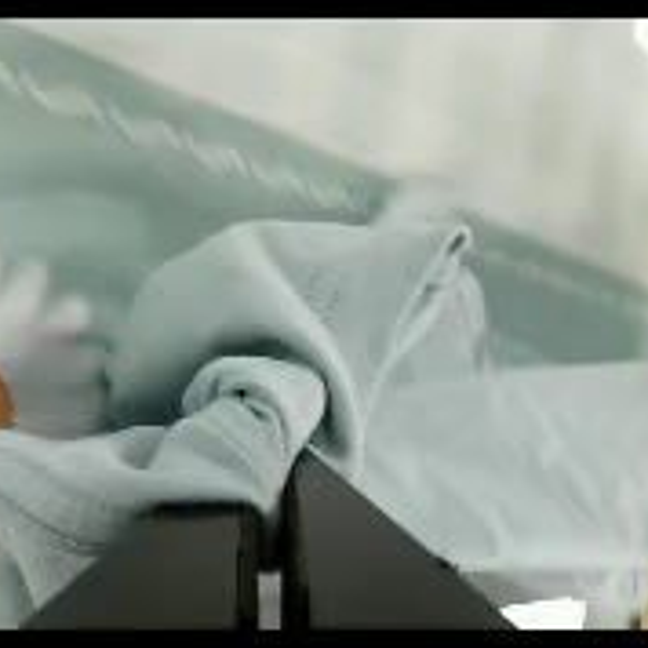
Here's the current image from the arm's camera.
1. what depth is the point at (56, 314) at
About 318 millimeters
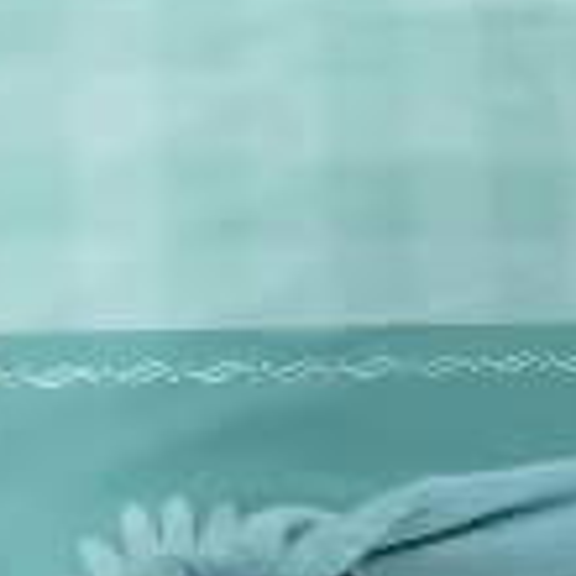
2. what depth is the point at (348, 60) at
About 592 millimeters
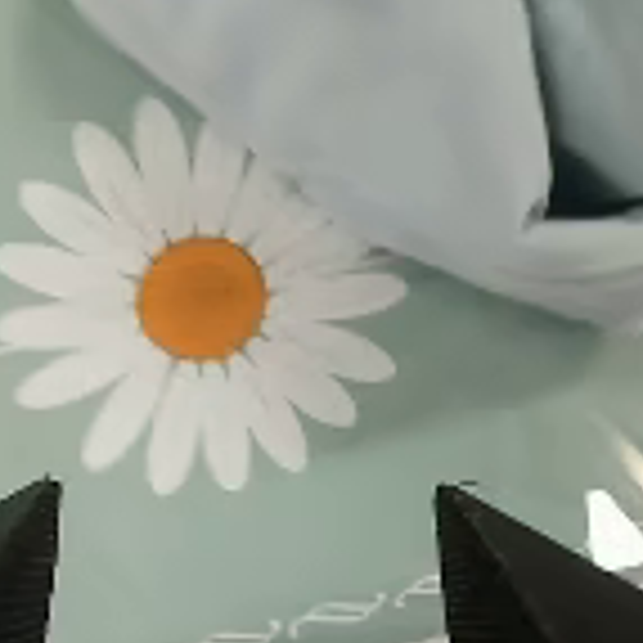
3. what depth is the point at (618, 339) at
About 348 millimeters
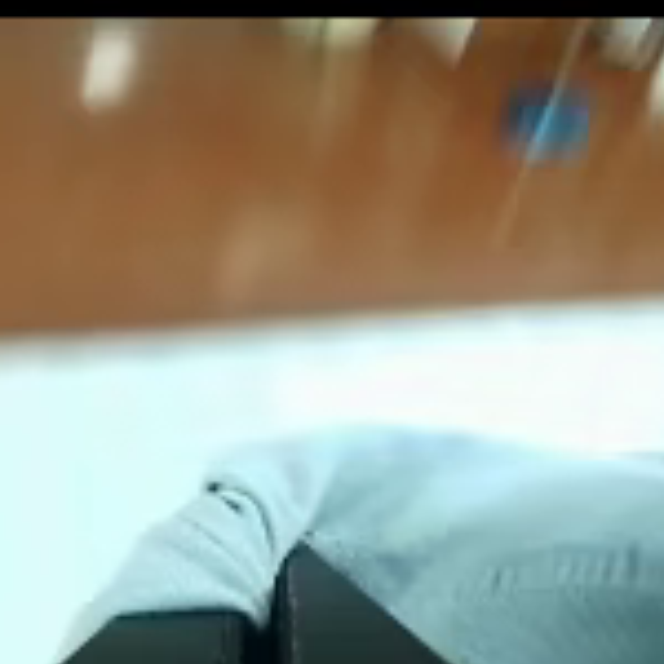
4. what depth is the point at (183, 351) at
About 932 millimeters
